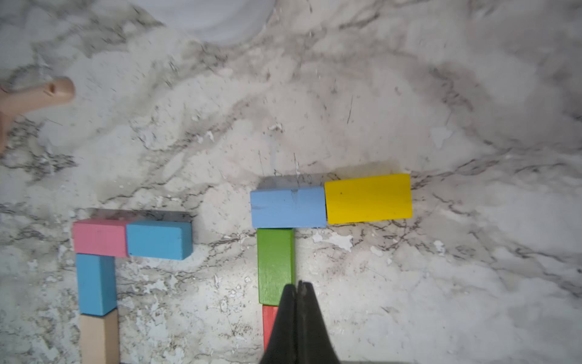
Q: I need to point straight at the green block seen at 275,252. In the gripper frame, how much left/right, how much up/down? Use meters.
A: In the end effector's frame, pointing the fingers straight at the green block seen at 275,252 calls for a shift of 0.014 m to the left and 0.034 m down.
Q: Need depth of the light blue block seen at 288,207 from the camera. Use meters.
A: It's 0.161 m away.
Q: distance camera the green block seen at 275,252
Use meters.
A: Around 0.165 m.
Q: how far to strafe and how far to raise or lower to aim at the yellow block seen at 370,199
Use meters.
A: Jog 0.056 m to the right and 0.010 m up.
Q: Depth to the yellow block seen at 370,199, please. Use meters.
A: 0.150 m.
